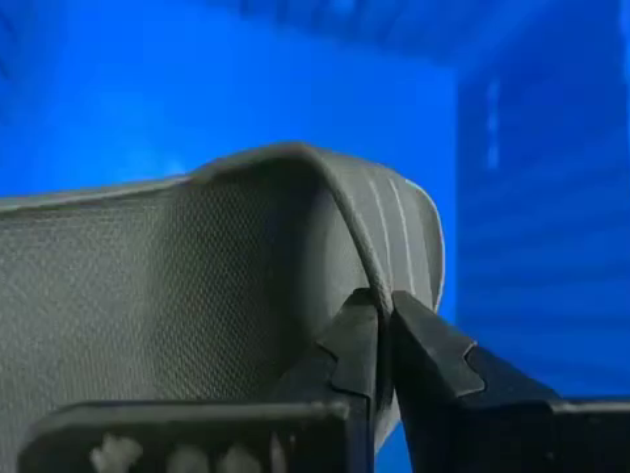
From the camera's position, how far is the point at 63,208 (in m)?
0.14

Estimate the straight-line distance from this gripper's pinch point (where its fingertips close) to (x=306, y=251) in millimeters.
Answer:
44

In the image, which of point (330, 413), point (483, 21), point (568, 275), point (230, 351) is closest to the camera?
point (330, 413)

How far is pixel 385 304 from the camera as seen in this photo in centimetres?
9.3

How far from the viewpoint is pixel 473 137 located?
0.39 m

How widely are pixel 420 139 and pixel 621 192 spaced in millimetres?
205

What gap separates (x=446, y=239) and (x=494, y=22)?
196mm

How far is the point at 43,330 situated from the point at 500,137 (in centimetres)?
33.9

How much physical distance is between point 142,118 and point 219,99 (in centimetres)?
6.5

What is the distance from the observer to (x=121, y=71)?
1.170 ft

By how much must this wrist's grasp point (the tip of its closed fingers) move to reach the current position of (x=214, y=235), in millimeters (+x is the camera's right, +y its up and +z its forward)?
(-51, 18, 32)

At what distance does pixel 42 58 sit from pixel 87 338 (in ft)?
0.99

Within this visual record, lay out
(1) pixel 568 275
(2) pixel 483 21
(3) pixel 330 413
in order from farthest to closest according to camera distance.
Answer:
(2) pixel 483 21, (1) pixel 568 275, (3) pixel 330 413

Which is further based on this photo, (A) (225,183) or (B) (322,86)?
(B) (322,86)

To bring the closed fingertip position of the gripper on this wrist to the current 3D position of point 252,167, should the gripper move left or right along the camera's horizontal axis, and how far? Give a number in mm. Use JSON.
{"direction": "left", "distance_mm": 39}

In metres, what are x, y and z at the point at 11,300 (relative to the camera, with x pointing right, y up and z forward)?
(-0.089, -0.019, 0.133)

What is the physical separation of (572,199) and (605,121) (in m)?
0.05

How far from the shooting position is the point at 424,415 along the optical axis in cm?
7.0

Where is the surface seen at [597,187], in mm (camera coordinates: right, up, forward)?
(179, 31, 254)

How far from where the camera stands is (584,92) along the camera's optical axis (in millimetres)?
268

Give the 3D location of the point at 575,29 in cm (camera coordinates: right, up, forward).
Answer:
(18.1, 14.4, 27.9)

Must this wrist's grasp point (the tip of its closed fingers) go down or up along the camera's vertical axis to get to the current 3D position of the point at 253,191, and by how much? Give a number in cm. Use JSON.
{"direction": "up", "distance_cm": 3.3}

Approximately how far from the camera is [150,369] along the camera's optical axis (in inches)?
5.29

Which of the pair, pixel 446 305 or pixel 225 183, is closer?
pixel 225 183

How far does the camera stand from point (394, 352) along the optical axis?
90 millimetres

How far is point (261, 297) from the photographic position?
0.464 ft

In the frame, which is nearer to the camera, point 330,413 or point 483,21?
point 330,413
